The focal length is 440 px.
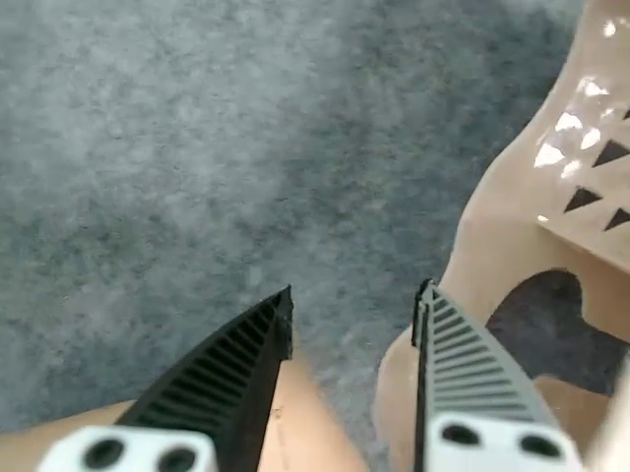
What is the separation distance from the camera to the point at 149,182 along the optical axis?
0.594 ft

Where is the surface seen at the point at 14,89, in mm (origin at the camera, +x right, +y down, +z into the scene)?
(-122, -59, 180)

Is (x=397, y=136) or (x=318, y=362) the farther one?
(x=318, y=362)

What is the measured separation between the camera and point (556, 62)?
155 millimetres

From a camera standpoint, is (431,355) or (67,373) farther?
(67,373)

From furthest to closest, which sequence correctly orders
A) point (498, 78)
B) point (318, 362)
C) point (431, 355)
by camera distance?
point (318, 362) > point (498, 78) > point (431, 355)

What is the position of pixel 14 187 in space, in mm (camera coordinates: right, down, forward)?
(-127, -20, 189)

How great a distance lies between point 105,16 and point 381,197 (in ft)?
0.414

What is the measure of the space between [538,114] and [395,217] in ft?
0.201

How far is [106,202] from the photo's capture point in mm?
185

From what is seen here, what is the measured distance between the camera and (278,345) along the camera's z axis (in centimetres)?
11.9

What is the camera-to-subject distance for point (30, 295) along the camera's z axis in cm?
19.8

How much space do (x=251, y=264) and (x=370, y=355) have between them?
0.204ft

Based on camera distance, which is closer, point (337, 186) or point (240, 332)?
point (240, 332)

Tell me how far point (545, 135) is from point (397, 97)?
53mm

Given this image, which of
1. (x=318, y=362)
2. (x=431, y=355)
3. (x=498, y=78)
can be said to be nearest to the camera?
(x=431, y=355)

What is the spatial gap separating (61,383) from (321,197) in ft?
0.488

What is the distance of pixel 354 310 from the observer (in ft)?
0.595

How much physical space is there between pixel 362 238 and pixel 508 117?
0.068m

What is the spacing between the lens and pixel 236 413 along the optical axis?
88mm

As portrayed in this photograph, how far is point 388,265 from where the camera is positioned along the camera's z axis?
0.176 meters

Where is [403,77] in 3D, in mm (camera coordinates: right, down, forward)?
(32, -58, 162)

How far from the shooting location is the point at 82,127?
0.590ft
